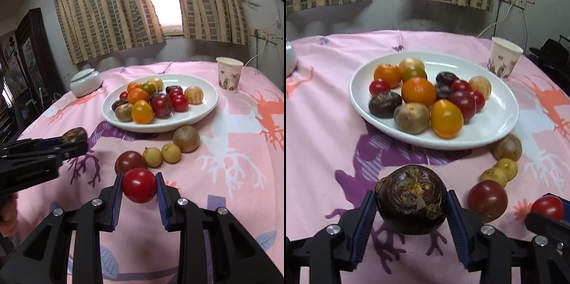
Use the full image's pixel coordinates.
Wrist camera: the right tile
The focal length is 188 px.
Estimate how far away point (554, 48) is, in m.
0.769
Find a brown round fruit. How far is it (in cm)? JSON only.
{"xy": [507, 148], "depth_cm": 20.2}
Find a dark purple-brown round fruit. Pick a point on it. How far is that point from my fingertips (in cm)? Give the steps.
Where the fingertips would meet: pixel (409, 195), depth ≈ 13.1 cm
Dark purple-brown round fruit: pixel (409, 209), depth ≈ 9.9 cm
Ahead = object depth - fingertip depth = 9.9 - 13.1 = -3.2 cm
Right of the fingertips ≈ 0.0 cm
Down from the fingertips ≈ 0.0 cm
Distance = √(ahead² + right² + down²) = √((-3.2)² + 0.0² + 0.0²) = 3.2 cm
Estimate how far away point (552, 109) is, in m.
0.294
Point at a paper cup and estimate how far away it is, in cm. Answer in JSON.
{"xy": [504, 56], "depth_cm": 30.8}
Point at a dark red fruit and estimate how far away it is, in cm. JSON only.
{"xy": [487, 201], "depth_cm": 14.5}
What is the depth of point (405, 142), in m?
0.219
